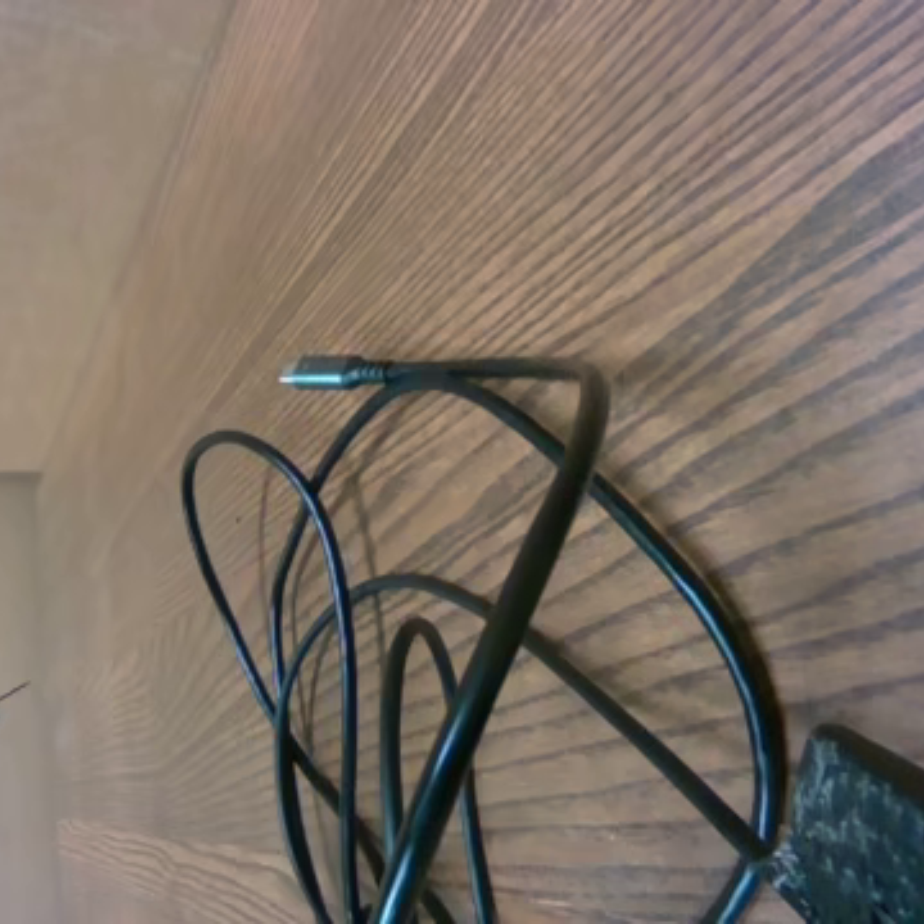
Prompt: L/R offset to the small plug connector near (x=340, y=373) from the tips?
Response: left by 1.9cm

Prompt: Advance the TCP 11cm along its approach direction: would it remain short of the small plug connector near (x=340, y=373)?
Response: yes

